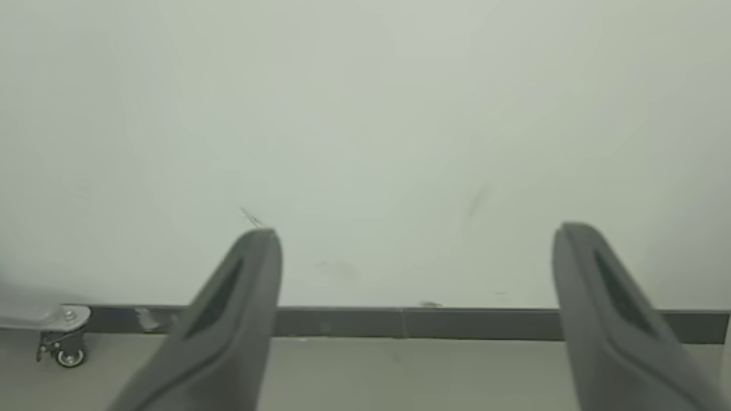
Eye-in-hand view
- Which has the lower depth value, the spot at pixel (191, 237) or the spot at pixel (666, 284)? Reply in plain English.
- The spot at pixel (666, 284) is the nearer one.
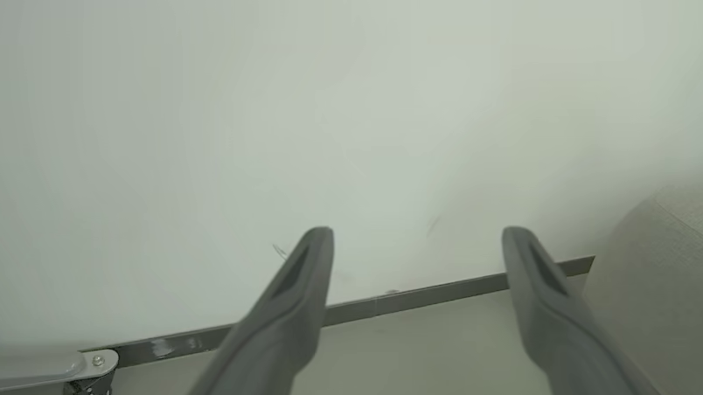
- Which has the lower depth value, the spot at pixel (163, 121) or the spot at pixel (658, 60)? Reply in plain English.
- The spot at pixel (163, 121) is the nearer one.
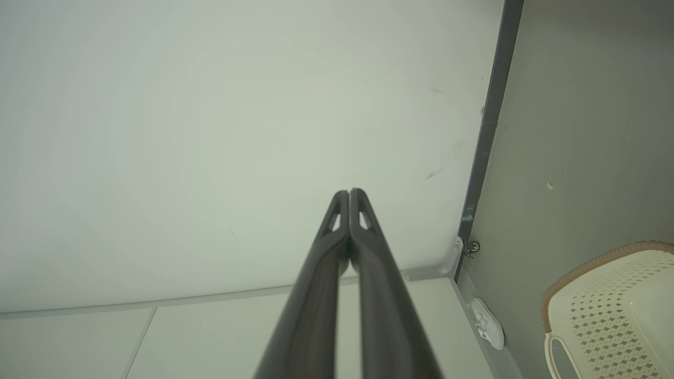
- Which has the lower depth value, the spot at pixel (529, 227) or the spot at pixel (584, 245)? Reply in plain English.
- The spot at pixel (584, 245) is the nearer one.
